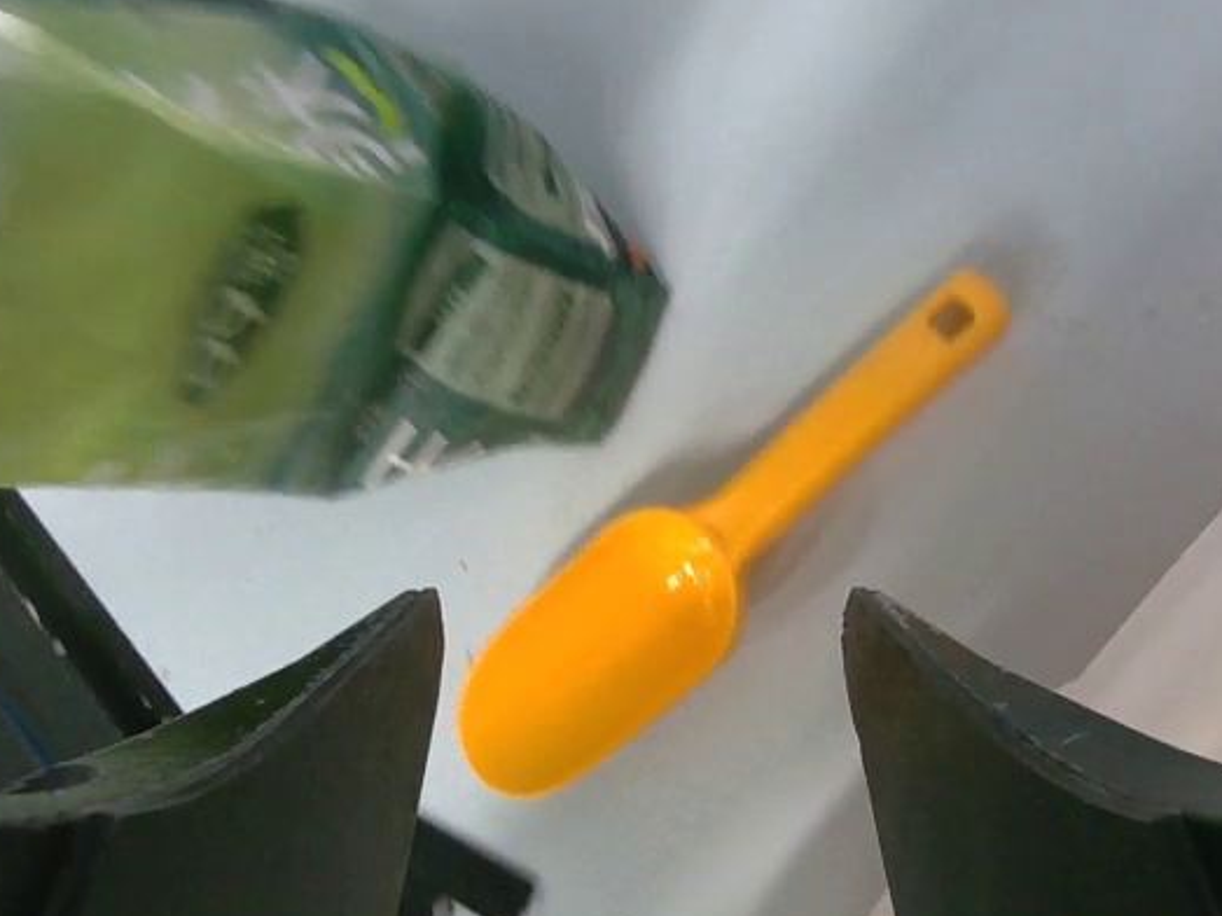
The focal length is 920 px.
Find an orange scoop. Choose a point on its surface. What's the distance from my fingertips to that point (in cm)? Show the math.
Where the fingertips would meet: at (641, 609), depth ≈ 14.9 cm
Orange scoop: at (634, 622), depth ≈ 31.3 cm
Forward = object depth - fingertip depth = 31.3 - 14.9 = 16.4 cm
Right of the fingertips ≈ -0.4 cm
Down from the fingertips ≈ 2.3 cm
Total distance = √(forward² + right² + down²) = √(16.4² + (-0.4)² + 2.3²) = 16.6 cm
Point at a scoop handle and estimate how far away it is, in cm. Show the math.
Location: (942, 337)
Edge pixels: (718, 538), (995, 288)
Size in pixels = √((995 - 718)² + (538 - 288)²) = 373 px
Actual size ≈ 11.6 cm
Depth = focal length · actual size / size in pixels = 920 · 11.6 / 373 = 28.6 cm
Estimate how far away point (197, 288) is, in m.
0.177
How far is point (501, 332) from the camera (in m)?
0.257
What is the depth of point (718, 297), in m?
0.320
